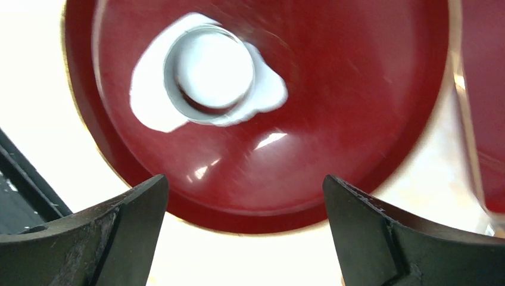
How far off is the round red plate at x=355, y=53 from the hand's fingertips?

Around 146 mm.

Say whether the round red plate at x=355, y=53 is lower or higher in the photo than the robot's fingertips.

Higher.

